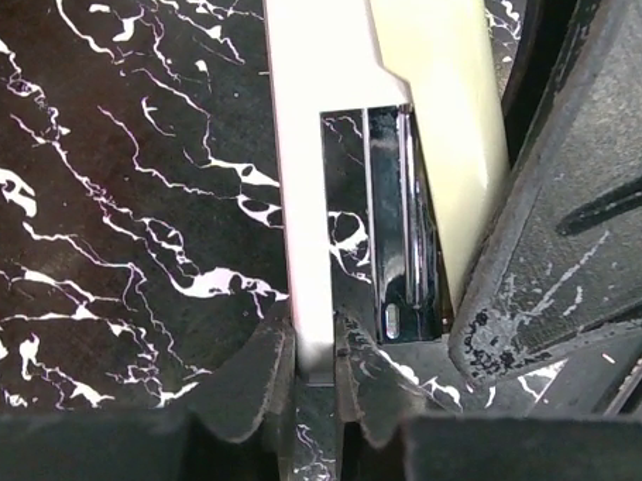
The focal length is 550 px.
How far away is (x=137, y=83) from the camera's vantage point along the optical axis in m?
0.31

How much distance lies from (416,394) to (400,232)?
37 millimetres

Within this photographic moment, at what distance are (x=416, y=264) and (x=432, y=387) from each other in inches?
7.62

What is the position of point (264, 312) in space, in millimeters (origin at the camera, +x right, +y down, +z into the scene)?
(-30, 38, 294)

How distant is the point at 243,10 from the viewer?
12.35 inches

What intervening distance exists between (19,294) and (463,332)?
0.27 m

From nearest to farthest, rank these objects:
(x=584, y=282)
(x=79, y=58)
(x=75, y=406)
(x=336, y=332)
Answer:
(x=584, y=282), (x=336, y=332), (x=75, y=406), (x=79, y=58)

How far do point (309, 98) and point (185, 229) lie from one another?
21.2cm

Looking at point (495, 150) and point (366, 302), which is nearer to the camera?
point (495, 150)

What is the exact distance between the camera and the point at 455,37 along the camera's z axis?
0.10m

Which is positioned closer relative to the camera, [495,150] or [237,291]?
[495,150]

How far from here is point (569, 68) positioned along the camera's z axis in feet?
0.30

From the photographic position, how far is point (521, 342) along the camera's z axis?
0.10 metres

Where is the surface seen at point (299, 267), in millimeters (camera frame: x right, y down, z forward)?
(-4, 5, 113)

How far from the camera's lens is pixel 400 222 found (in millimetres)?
114

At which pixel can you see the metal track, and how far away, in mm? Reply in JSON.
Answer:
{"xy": [404, 230], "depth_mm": 115}

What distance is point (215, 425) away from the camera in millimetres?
73

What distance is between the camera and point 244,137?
1.000ft
